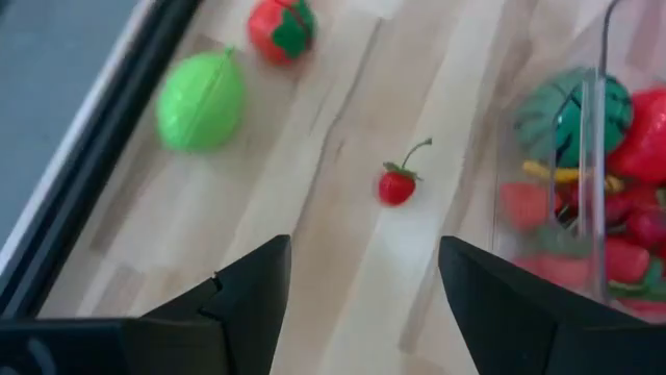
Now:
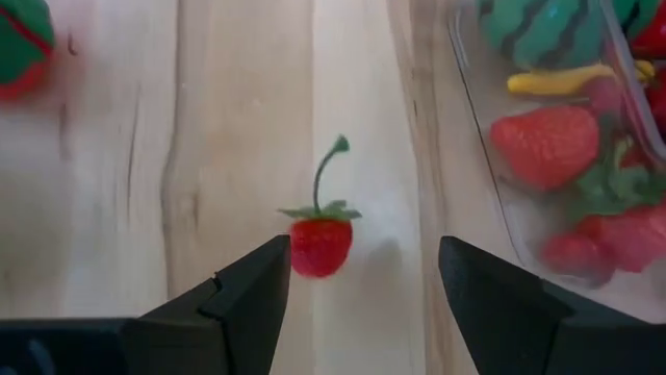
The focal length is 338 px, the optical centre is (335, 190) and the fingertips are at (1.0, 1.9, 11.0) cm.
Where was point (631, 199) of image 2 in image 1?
[566, 250]
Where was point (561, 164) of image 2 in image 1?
[534, 220]
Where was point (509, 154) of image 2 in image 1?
[508, 204]
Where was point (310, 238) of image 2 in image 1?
[393, 182]
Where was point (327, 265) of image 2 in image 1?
[395, 200]
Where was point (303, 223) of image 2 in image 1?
[392, 173]
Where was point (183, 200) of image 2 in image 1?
[336, 142]
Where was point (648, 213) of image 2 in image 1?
[573, 260]
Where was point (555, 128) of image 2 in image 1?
[537, 199]
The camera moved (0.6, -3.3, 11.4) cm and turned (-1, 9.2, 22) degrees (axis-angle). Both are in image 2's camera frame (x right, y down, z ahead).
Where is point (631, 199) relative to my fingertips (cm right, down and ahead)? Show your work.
Same point in image 1: (566, 250)
Lens distortion: small
Without the rotation = (566, 250) rotated by (1, -9.2, -22) degrees = (498, 166)
Shift in x = 498 - 631 = -133 px
Pixels from centre = 498 - 335 = 163 px
Depth = (focal length * move right - pixels from centre * move ahead) / shift = (338 * 0.6 - 163 * 11.4) / (-133) = (202.8 - 1858.2) / (-133) = -1655.4 / (-133) = 12.4 cm
Right of the camera ≈ 11.0 cm
Down from the camera ≈ 0.3 cm
Offset = (right, down, depth) - fingertips = (11.0, 0.3, 12.4) - (1.0, 1.9, 11.0) = (10.0, -1.6, 1.4) cm
Between the fingers? no
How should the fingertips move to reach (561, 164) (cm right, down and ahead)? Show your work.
Same point in image 1: (534, 220)
Lens distortion: small
Without the rotation = (534, 220) rotated by (1, -9.2, -22) degrees = (464, 151)
Shift in x = 464 - 561 = -97 px
Pixels from centre = 464 - 335 = 129 px
Depth = (focal length * move right - pixels from centre * move ahead) / shift = (338 * 0.6 - 129 * 11.4) / (-97) = (202.8 - 1470.6) / (-97) = -1267.8 / (-97) = 13.1 cm
Right of the camera = (x - centre x) * depth / focal length = (561 - 335) * 13.1 / 338 = 8.8 cm
Down from the camera = (y - centre y) * depth / focal length = (164 - 190) * 13.1 / 338 = -1.0 cm
Offset = (right, down, depth) - fingertips = (8.8, -1.0, 13.1) - (1.0, 1.9, 11.0) = (7.8, -2.9, 2.1) cm
Between the fingers? no
